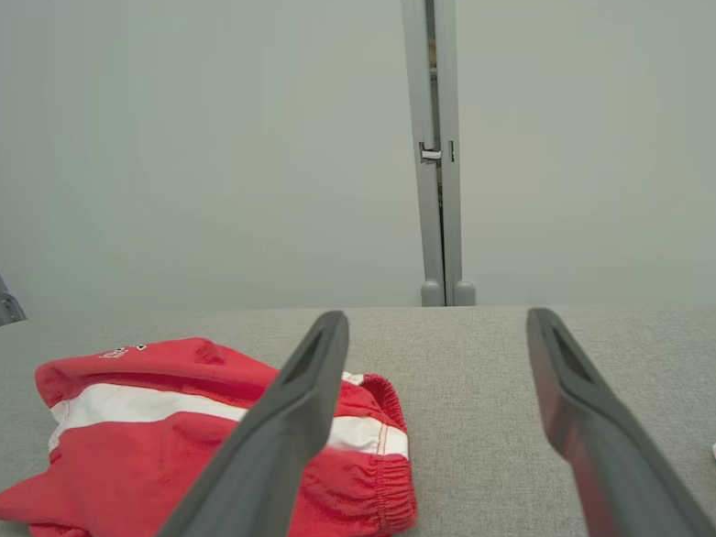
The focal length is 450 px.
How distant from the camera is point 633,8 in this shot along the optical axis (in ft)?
2.04

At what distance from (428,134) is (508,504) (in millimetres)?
630

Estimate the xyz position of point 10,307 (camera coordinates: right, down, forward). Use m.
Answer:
(-0.813, 0.093, 1.152)

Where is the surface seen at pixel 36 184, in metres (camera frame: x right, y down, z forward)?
(-0.646, -0.169, 0.995)

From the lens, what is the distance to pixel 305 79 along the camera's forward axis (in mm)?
782

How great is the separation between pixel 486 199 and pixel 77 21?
0.76 metres

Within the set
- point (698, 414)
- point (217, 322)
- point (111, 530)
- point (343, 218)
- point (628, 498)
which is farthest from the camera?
point (343, 218)

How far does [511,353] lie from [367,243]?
0.50 m

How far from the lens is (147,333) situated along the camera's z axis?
0.56 meters

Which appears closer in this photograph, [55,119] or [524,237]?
[524,237]

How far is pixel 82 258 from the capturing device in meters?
1.05

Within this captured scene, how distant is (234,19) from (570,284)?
0.74 metres

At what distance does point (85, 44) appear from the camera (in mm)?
847

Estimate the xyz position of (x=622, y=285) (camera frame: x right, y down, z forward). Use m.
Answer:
(0.494, 0.031, 0.791)

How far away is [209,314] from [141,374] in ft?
0.83

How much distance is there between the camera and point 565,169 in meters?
0.74

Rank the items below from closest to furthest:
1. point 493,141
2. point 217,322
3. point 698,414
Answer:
point 698,414, point 217,322, point 493,141

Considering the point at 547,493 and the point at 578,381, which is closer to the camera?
the point at 578,381

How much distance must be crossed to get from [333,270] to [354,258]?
0.05 m

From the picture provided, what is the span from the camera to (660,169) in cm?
69.5

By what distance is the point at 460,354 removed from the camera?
42.1 centimetres

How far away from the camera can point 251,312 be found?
586mm
